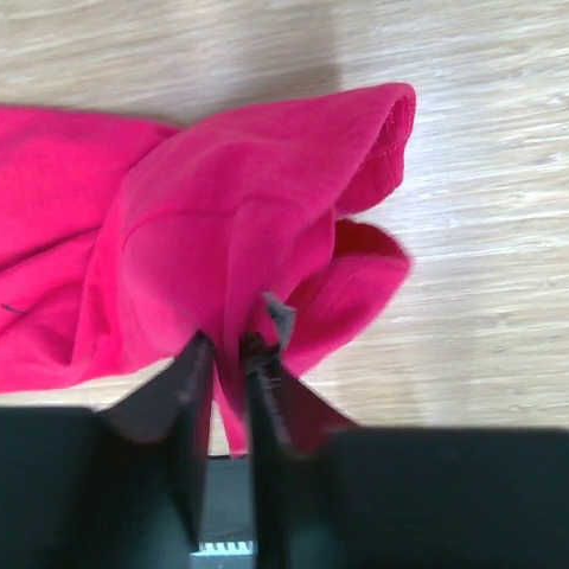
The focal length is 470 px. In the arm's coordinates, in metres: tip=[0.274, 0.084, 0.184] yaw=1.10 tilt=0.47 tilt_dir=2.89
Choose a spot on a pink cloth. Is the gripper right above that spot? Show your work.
Pink cloth: at (45, 248)
Spot straight below the gripper: (226, 339)
Offset right in the picture ≈ -0.146 m
Offset up in the picture ≈ -0.031 m (measured parallel to the ground, though from here the point appears above the landing spot)
Picture right, in the arm's axes = (cos(yaw), sin(yaw)) = (cos(1.10), sin(1.10)) = (0.454, 0.891)
Picture up, in the arm's axes = (-sin(yaw), cos(yaw)) = (-0.891, 0.454)
Move = offset right · picture right + offset up · picture up = -0.146 · (0.454, 0.891) + (-0.031) · (-0.891, 0.454) = (-0.039, -0.144) m
Target = tip + move = (0.274, 0.084) + (-0.039, -0.144) = (0.235, -0.060) m
Distance to move = √((-0.039)² + (-0.144)²) = 0.149 m
Lined up (within 0.02 m)? 0.149 ≥ 0.02, so no
